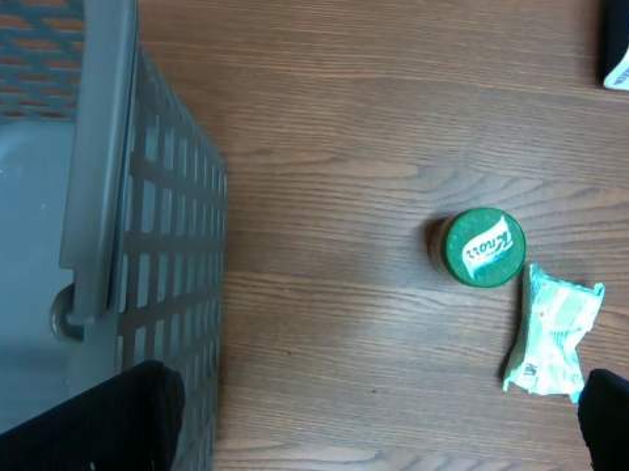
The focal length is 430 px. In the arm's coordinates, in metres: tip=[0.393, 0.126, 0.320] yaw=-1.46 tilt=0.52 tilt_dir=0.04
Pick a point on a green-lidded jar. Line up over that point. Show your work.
Green-lidded jar: pixel (477, 244)
Where the gripper would land: (360, 291)
Gap right in the picture: about 0.090 m
Gap up in the picture: about 0.044 m
Picture right, in the arm's axes = (cos(yaw), sin(yaw)) = (cos(-1.46), sin(-1.46)) = (0.111, -0.994)
Picture up, in the arm's axes = (-sin(yaw), cos(yaw)) = (0.994, 0.111)
Move = gap right * picture right + gap up * picture up = 0.090 * (0.111, -0.994) + 0.044 * (0.994, 0.111) = (0.054, -0.085) m
Target = tip + move = (0.393, 0.126) + (0.054, -0.085) = (0.447, 0.041) m
Length of the move = sqrt(0.054^2 + (-0.085)^2) = 0.101 m
Lined up before moving (within 0.02 m)? 0.101 >= 0.02, so no
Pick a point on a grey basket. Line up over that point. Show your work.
Grey basket: pixel (91, 172)
Where the gripper would land: (360, 291)
Gap right in the picture: about -0.098 m
Gap up in the picture: about 0.058 m
Picture right, in the arm's axes = (cos(yaw), sin(yaw)) = (cos(-1.46), sin(-1.46)) = (0.111, -0.994)
Picture up, in the arm's axes = (-sin(yaw), cos(yaw)) = (0.994, 0.111)
Move = gap right * picture right + gap up * picture up = -0.098 * (0.111, -0.994) + 0.058 * (0.994, 0.111) = (0.047, 0.104) m
Target = tip + move = (0.393, 0.126) + (0.047, 0.104) = (0.440, 0.230) m
Length of the move = sqrt(0.047^2 + 0.104^2) = 0.114 m
Lined up before moving (within 0.02 m)? 0.114 >= 0.02, so no
